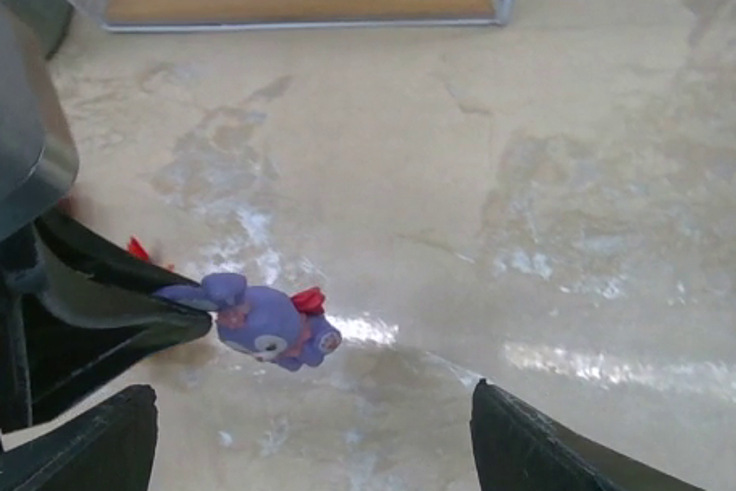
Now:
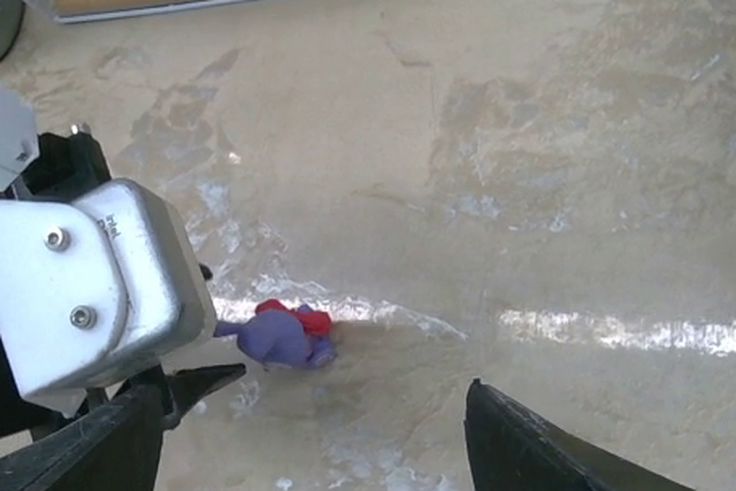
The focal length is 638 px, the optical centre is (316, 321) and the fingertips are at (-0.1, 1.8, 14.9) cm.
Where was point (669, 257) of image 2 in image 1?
[726, 336]
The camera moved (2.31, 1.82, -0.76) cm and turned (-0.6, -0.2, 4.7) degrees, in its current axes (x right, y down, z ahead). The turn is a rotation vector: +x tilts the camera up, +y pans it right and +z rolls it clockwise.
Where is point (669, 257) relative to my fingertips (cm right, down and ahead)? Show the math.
In image 1: (726, 336)
Lens distortion: small
With the camera's turn undone = (726, 336) rotated by (0.6, 0.2, -4.7) degrees = (729, 296)
Parallax in x = 729 - 669 = 60 px
Pixels from centre = 729 - 316 = 413 px
Depth = (focal length * move right - pixels from centre * move ahead) / parallax = (638 * 2.31 - 413 * (-0.76)) / 60 = (1473.78 - (-313.88)) / 60 = 1787.66 / 60 = 29.8 cm
Right of the camera: about 16.7 cm
Down from the camera: about -3.0 cm
From the fingertips = (right, down, depth) - fingertips = (16.7, -3.0, 29.8) - (-0.1, 1.8, 14.9) = (16.8, -4.8, 14.9) cm
If I closed now, would that point be between the fingertips? no
